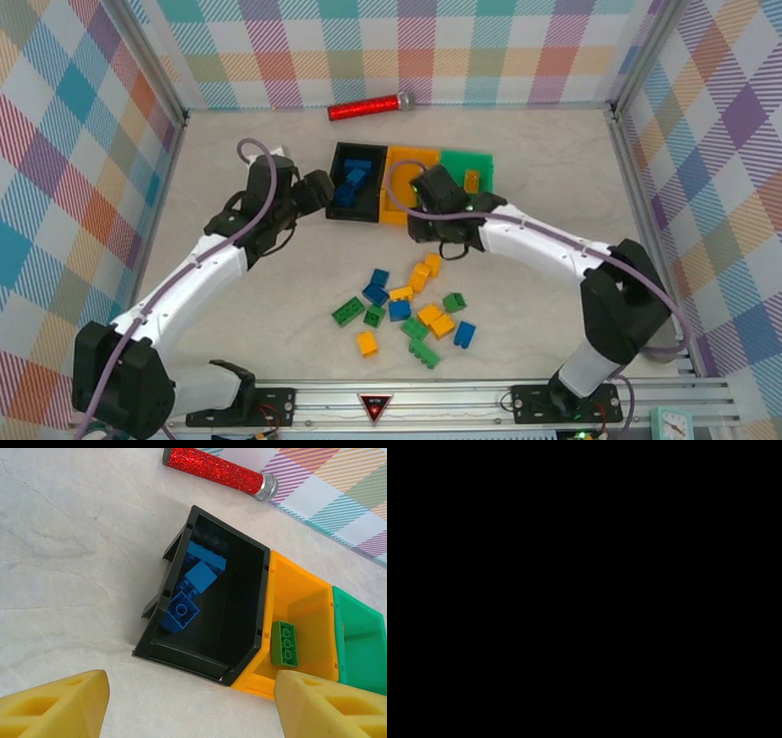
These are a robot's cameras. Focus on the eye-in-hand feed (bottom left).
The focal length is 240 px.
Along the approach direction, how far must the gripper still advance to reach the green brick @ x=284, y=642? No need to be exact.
Roughly 21 centimetres.
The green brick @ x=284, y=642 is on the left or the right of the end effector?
Right.
